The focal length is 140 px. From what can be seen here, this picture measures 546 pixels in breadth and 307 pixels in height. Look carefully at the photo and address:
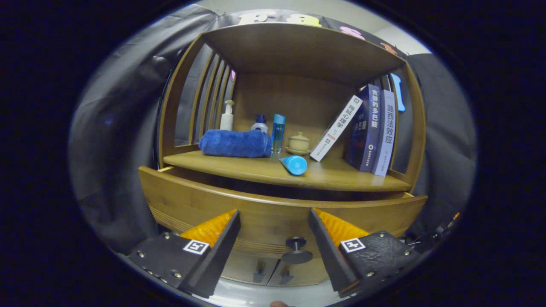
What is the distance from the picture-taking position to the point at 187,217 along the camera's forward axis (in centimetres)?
15.9

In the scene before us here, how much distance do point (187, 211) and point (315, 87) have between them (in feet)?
1.96

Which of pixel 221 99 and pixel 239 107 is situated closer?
pixel 221 99

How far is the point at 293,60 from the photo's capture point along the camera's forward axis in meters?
0.35

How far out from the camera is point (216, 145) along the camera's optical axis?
10.85 inches

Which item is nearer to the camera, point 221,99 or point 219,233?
point 219,233

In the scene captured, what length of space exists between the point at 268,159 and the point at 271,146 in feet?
0.12

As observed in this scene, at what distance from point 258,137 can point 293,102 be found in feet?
0.93

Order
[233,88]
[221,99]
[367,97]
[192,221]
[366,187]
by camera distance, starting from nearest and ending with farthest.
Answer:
[192,221] < [366,187] < [367,97] < [221,99] < [233,88]

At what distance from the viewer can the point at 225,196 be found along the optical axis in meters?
0.15

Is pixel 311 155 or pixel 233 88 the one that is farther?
pixel 233 88

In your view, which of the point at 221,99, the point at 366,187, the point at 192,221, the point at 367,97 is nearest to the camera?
the point at 192,221

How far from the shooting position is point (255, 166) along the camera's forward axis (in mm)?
259

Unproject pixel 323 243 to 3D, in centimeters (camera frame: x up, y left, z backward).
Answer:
(-7.8, -3.8, -8.8)

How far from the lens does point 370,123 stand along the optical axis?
279mm

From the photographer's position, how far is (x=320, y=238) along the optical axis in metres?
0.10

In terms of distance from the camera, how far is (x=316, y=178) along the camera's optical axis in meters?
0.22

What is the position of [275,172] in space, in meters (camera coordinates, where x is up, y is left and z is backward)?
(-0.026, 0.002, -0.231)

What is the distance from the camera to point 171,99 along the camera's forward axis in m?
0.19

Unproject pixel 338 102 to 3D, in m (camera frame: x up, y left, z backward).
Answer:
(0.260, -0.248, -0.482)

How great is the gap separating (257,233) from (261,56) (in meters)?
0.53

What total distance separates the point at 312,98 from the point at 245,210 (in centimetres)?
51.1

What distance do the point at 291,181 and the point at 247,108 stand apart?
0.43m
